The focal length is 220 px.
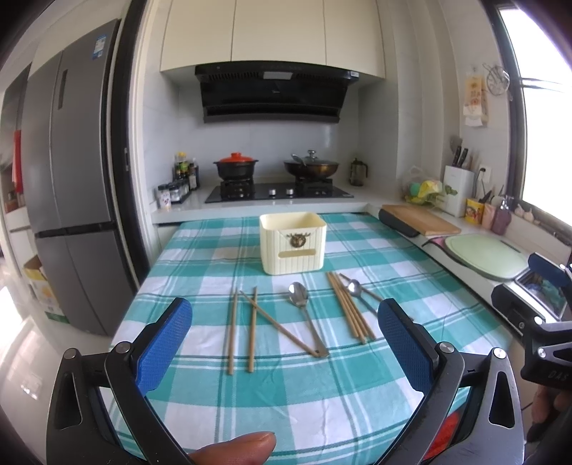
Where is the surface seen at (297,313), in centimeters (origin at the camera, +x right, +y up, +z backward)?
(2.8, -15.3, -42.4)

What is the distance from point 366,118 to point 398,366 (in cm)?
144.7

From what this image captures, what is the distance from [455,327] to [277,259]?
0.45 m

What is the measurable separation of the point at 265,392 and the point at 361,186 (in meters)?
1.39

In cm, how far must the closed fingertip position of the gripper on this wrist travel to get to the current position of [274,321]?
29.7

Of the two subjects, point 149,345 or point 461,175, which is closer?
point 149,345

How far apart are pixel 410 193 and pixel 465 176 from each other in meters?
0.32

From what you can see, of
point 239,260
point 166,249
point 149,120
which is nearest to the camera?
point 239,260

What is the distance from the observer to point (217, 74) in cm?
85.8

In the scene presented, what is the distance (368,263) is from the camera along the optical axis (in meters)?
0.60

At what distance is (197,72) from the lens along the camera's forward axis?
803 mm

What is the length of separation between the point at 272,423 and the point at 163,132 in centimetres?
126.8

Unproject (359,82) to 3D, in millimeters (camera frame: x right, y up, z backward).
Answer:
(481, 983, -1093)

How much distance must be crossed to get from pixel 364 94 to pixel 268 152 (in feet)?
2.57

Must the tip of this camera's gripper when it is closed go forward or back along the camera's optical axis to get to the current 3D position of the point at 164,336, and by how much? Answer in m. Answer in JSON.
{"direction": "back", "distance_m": 0.052}

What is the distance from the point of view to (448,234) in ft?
2.03

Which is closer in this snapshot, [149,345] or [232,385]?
[149,345]

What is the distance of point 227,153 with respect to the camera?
1334 mm

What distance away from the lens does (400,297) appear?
450 mm

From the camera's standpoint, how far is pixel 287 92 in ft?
3.58

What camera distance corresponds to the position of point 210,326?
1.252ft

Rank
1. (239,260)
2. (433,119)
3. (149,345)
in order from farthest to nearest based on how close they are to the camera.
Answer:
1. (433,119)
2. (239,260)
3. (149,345)

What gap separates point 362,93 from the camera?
1.22m

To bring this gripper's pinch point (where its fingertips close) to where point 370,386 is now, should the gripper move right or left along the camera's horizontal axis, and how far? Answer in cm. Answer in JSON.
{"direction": "right", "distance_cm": 12.9}

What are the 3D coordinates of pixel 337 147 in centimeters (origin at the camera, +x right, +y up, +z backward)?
(37.5, 62.9, -142.8)

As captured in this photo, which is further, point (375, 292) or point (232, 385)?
point (375, 292)

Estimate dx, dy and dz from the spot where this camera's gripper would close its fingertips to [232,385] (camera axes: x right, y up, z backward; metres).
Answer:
(-0.077, -0.184, -0.137)
